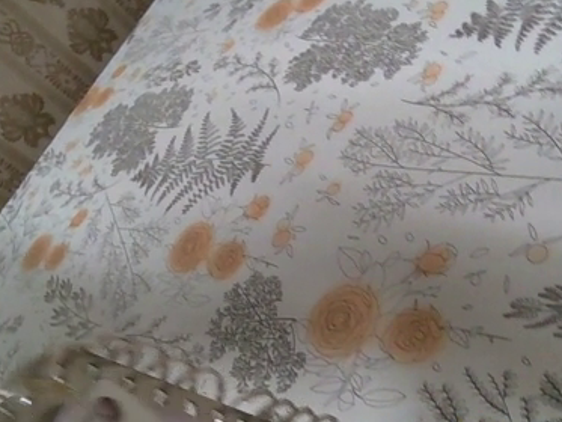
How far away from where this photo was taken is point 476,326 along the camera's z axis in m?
0.247

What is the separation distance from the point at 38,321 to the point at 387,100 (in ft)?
1.062

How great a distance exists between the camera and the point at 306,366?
0.289 metres

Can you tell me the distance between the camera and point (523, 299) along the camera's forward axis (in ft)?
0.793

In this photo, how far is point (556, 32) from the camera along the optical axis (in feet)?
1.032

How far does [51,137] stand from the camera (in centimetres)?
76.1

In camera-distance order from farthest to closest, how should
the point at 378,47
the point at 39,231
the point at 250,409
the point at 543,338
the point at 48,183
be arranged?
the point at 48,183 → the point at 39,231 → the point at 378,47 → the point at 250,409 → the point at 543,338

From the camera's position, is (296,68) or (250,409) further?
(296,68)

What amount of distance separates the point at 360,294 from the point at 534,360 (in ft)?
0.306

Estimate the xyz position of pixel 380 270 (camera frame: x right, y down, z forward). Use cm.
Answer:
(5.0, 3.0, 29.6)

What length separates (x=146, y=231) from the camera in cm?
45.1

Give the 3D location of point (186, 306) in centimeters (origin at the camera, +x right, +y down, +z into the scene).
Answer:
(-6.0, 6.1, 37.3)

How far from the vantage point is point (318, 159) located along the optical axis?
0.376 metres

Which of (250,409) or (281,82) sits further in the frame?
(281,82)

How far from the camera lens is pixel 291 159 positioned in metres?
0.393

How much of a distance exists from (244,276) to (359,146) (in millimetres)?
105

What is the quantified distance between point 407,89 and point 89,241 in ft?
0.957

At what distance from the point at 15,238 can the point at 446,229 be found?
0.463m

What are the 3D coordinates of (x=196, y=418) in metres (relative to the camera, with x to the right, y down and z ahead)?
(-0.018, 0.044, 0.124)

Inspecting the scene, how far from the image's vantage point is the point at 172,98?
21.88 inches

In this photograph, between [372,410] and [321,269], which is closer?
[372,410]

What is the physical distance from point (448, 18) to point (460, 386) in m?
0.243

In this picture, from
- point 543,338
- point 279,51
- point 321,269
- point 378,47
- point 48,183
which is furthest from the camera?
point 48,183
